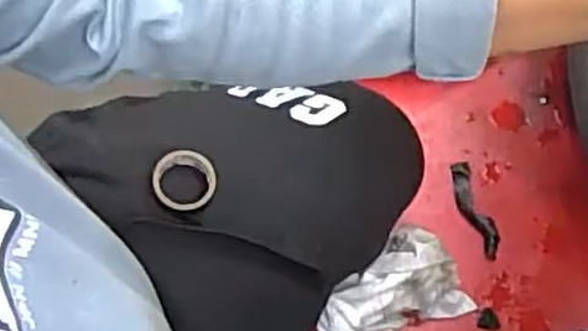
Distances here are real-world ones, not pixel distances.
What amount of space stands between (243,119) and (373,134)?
11.5 cm

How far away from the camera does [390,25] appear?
0.32m

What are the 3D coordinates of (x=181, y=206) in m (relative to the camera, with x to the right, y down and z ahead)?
(-0.082, 0.030, 0.580)

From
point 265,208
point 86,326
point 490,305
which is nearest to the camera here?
point 86,326

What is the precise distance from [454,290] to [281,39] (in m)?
0.52

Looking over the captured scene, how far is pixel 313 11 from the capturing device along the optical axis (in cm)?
32.4

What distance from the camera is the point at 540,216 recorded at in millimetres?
839

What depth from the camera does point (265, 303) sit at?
0.62 m

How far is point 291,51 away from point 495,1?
0.287 feet

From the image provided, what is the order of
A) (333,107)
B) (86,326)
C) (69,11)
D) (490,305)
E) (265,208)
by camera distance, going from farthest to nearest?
(490,305) > (333,107) > (265,208) > (86,326) > (69,11)

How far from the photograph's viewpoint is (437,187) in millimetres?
858

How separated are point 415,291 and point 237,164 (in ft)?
0.82

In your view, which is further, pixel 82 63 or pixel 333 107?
pixel 333 107

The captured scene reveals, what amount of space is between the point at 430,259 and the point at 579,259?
0.16 m

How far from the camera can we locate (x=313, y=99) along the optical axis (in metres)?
0.67

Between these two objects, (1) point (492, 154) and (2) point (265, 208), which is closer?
(2) point (265, 208)

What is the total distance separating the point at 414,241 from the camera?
77.6 centimetres

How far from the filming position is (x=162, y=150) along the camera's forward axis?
603 millimetres

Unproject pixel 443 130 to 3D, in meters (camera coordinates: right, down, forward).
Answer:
(0.161, -0.037, 0.877)

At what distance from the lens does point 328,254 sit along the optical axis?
61.8 centimetres

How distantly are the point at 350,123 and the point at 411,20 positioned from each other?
36.0 centimetres

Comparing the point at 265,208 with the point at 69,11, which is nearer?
the point at 69,11

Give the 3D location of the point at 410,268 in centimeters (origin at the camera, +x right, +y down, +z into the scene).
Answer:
(11.0, 9.7, 76.9)
